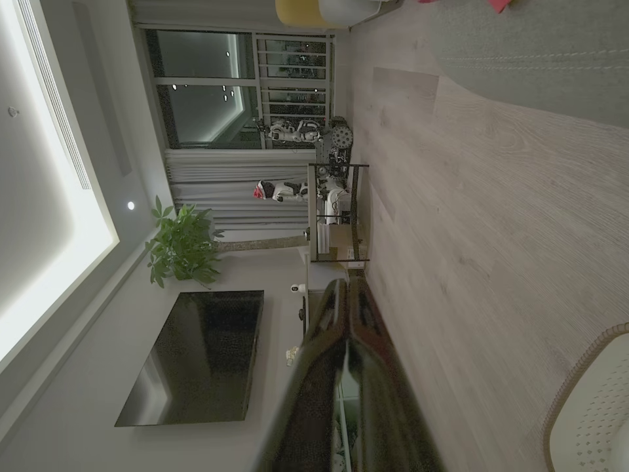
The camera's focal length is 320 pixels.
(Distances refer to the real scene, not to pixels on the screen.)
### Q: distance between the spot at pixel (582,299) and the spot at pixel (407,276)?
approximately 106cm

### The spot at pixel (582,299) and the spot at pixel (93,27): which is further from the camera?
the spot at pixel (93,27)

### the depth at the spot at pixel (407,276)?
approximately 159cm

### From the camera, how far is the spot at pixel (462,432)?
approximately 104cm

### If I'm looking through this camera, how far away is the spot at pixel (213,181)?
approximately 416cm

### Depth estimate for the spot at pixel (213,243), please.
approximately 350cm

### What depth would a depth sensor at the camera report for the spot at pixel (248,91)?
approximately 397cm

